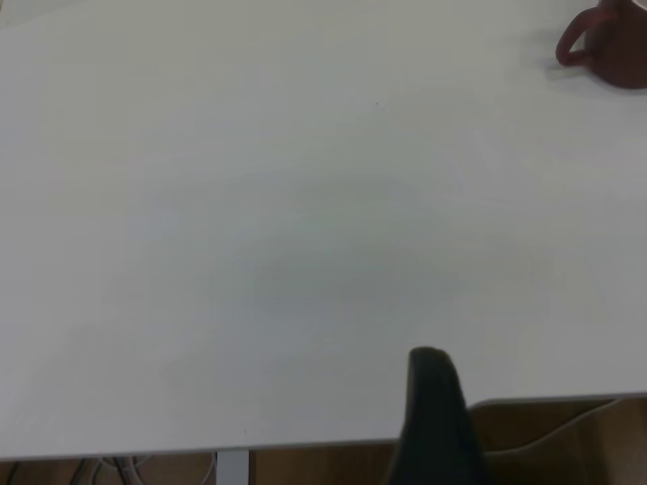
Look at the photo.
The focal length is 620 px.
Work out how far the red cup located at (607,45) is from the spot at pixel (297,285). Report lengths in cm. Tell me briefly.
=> Straight-line distance, the red cup located at (607,45) to the spot at pixel (297,285): 34.3cm.
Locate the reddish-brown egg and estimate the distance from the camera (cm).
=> The camera can't see the reddish-brown egg from here.
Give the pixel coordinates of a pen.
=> I don't see any pen in this image.
